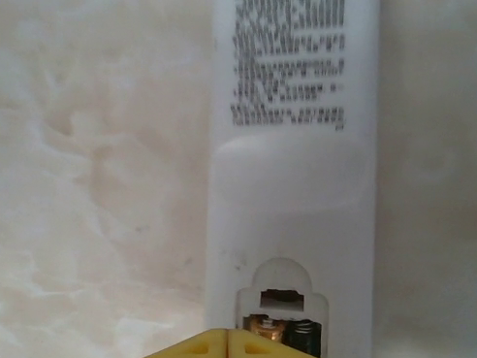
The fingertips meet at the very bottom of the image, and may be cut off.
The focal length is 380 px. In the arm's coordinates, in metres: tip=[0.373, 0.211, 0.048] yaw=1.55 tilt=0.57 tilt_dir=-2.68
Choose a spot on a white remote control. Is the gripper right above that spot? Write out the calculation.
White remote control: pixel (294, 161)
Where the gripper would land: (242, 332)
Gap right in the picture ≈ 0.015 m
Gap up in the picture ≈ 0.047 m
Picture right, in the arm's axes = (cos(yaw), sin(yaw)) = (cos(1.55), sin(1.55)) = (0.021, 1.000)
Picture up, in the arm's axes = (-sin(yaw), cos(yaw)) = (-1.000, 0.021)
Move = gap right × picture right + gap up × picture up = 0.015 × (0.021, 1.000) + 0.047 × (-1.000, 0.021) = (-0.047, 0.016) m
New position = tip + move = (0.373, 0.211) + (-0.047, 0.016) = (0.326, 0.227) m
Distance to move = √((-0.047)² + 0.016²) = 0.050 m
Lined up (within 0.02 m)? 0.050 ≥ 0.02, so no
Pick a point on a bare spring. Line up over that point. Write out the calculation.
Bare spring: pixel (304, 330)
Where the gripper would land: (242, 332)
Gap right in the picture ≈ 0.017 m
Gap up in the picture ≈ 0.001 m
Picture right, in the arm's axes = (cos(yaw), sin(yaw)) = (cos(1.55), sin(1.55)) = (0.021, 1.000)
Picture up, in the arm's axes = (-sin(yaw), cos(yaw)) = (-1.000, 0.021)
Move = gap right × picture right + gap up × picture up = 0.017 × (0.021, 1.000) + 0.001 × (-1.000, 0.021) = (-0.001, 0.017) m
New position = tip + move = (0.373, 0.211) + (-0.001, 0.017) = (0.372, 0.228) m
Distance to move = √((-0.001)² + 0.017²) = 0.017 m
Lined up before the move (within 0.02 m)? 0.017 < 0.02, so yes
